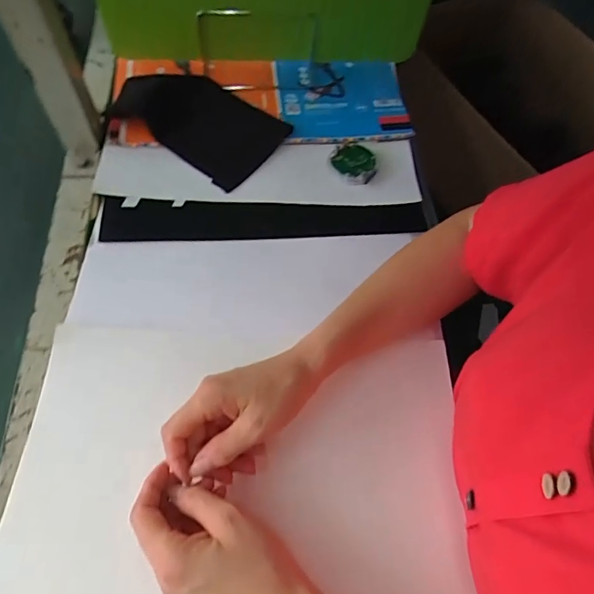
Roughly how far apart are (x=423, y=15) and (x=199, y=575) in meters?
0.82

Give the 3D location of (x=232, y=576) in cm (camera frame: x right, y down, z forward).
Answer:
(-4.1, 17.9, 30.2)

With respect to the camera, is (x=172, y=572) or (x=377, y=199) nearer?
(x=172, y=572)

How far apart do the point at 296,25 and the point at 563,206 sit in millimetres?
472

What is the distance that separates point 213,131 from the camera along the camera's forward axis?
1.920 ft

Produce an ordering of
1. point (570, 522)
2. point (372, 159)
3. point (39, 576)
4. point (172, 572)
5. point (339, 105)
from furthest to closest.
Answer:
point (339, 105) > point (372, 159) > point (39, 576) > point (172, 572) > point (570, 522)

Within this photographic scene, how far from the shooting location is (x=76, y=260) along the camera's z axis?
0.48m

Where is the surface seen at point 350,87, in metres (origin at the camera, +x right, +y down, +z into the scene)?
(0.073, -0.288, 0.648)

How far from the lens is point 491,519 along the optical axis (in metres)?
0.29

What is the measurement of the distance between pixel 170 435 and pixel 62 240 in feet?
0.87

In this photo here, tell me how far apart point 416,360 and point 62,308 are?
353mm

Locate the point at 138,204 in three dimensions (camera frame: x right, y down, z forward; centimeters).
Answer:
(-17.5, -10.2, 52.0)

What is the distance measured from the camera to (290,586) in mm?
307

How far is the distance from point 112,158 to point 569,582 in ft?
1.84

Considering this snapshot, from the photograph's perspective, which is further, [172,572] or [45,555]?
[45,555]

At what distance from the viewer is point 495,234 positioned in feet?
1.31

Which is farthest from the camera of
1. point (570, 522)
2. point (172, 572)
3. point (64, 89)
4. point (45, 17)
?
point (64, 89)

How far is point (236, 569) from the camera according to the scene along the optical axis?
11.98 inches

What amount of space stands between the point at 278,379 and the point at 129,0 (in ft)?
1.67

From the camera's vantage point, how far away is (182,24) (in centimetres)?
59.2

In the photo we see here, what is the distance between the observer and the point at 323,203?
542mm

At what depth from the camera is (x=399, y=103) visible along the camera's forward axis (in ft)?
2.08
